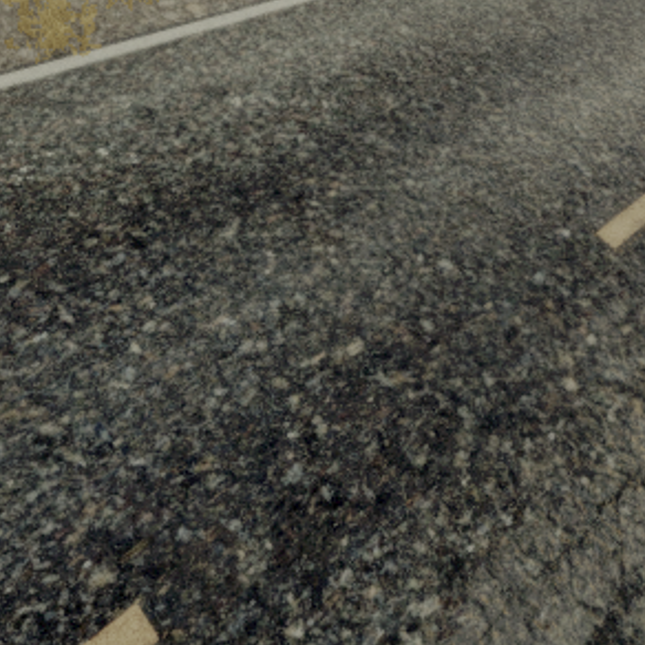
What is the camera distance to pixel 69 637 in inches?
121

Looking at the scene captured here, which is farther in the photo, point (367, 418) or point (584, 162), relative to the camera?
point (584, 162)

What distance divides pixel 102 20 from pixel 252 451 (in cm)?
420

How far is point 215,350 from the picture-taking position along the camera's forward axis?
158 inches

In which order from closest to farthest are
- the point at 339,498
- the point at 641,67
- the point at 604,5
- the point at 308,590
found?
the point at 308,590 < the point at 339,498 < the point at 641,67 < the point at 604,5

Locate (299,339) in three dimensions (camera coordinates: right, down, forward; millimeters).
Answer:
(-153, 64, 4212)

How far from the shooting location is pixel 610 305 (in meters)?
5.09

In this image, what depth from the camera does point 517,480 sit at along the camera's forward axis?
13.5 feet

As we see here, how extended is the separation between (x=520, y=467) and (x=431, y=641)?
1.08 metres

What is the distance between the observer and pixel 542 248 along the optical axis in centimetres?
523

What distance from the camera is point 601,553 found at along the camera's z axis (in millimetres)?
4046

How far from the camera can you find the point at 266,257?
449cm

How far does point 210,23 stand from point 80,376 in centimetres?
376

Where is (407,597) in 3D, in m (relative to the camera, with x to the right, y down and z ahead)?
(0.37, 1.22, 3.61)

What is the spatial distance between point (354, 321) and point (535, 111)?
3160 millimetres

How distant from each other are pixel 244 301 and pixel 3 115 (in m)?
2.25

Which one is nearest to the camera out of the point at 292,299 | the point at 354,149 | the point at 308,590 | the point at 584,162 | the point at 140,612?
the point at 140,612

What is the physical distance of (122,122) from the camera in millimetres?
4886

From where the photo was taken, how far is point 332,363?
418 cm

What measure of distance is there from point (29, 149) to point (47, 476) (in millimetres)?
2292

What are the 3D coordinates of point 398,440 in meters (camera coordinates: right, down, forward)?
(0.39, 0.59, 4.03)

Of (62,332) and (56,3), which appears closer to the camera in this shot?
(62,332)

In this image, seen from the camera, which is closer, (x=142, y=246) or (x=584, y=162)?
(x=142, y=246)
